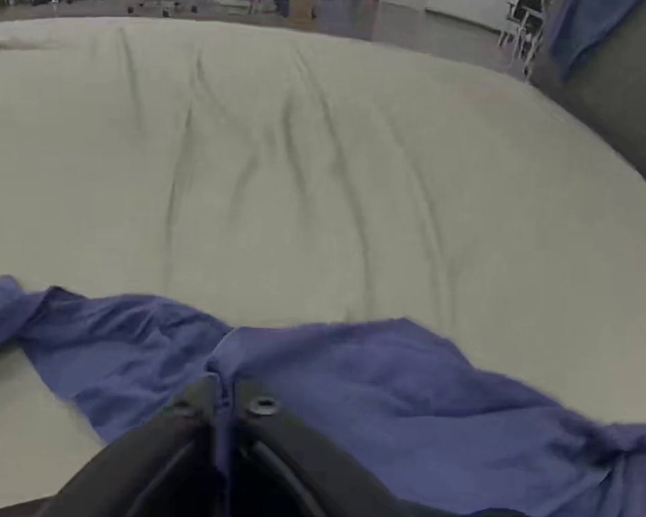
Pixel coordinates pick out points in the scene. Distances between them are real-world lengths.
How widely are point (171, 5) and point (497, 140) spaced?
3710 millimetres

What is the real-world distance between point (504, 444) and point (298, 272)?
0.223m

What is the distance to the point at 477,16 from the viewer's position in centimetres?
640.8

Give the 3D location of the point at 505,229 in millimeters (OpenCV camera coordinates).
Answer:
(246, -31, 497)

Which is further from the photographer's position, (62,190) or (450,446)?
(62,190)

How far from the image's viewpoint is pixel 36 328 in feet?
0.766

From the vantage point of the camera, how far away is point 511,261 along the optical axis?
45.1 centimetres

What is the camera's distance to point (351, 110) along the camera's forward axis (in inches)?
25.40

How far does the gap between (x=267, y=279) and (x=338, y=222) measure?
11.8 cm

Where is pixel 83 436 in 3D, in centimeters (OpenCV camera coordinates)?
(-14.4, 12.1, 20.4)

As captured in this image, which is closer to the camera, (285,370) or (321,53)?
(285,370)

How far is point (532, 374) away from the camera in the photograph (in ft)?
1.114

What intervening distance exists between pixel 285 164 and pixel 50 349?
342mm

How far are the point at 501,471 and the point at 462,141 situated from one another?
1.929 ft

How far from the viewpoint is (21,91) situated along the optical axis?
0.480 metres

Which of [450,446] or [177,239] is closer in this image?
[450,446]

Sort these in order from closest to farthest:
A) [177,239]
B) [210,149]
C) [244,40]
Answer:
1. [177,239]
2. [210,149]
3. [244,40]

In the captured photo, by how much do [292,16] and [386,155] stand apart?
343.6cm

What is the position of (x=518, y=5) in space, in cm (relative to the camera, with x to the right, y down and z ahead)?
(354.0, -390.8, 520.9)

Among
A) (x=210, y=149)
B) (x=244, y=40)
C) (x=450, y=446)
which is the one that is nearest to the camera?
(x=450, y=446)

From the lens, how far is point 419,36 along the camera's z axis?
4.428 metres

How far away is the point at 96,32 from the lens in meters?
0.750

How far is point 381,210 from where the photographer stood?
0.455 metres
